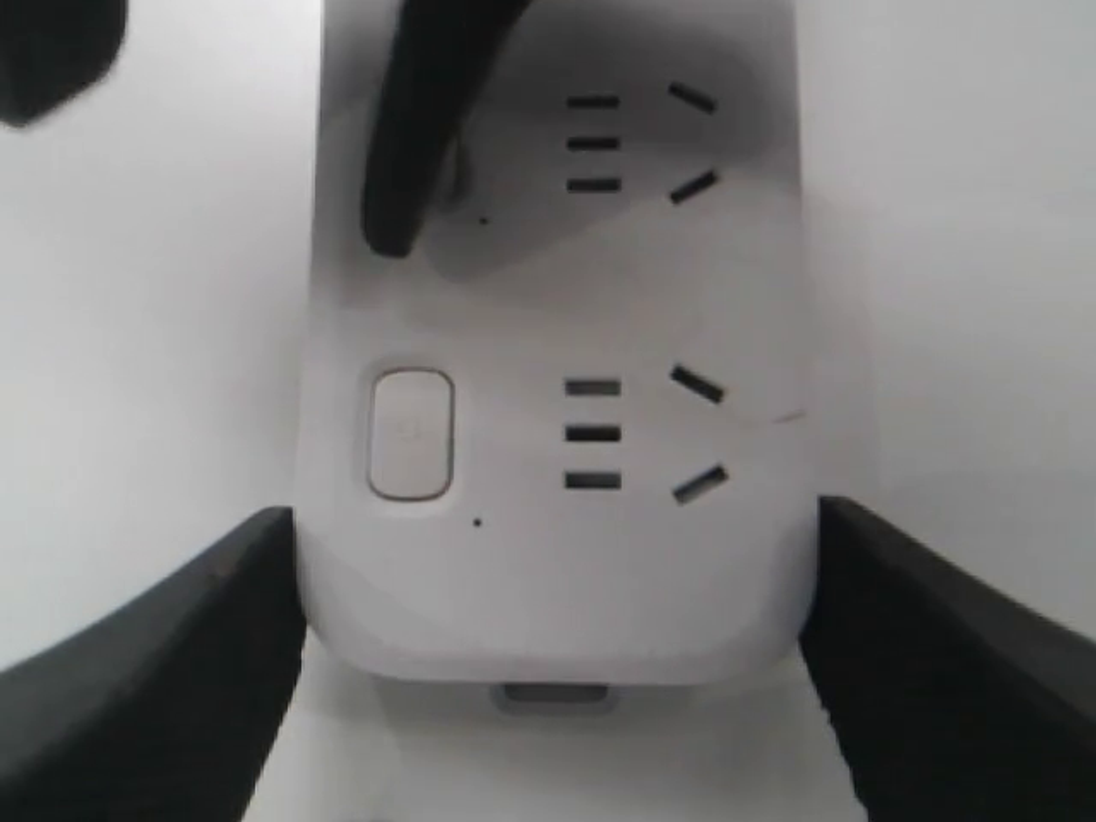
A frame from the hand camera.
(1) On the screen, which way vertically is the power strip from the end switch? Up or down?
Solution: Down
(2) Is the end switch less wide than 30mm? Write 1 for yes and 0 for no.
Solution: 1
